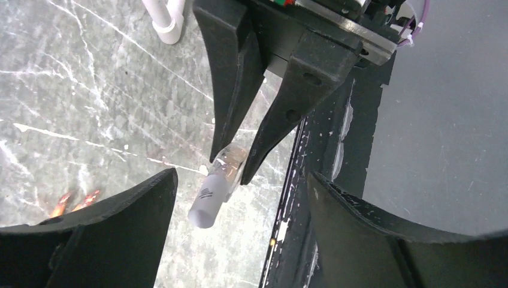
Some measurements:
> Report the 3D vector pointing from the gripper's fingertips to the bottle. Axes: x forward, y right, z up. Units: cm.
[1.1, -1.4, -0.5]
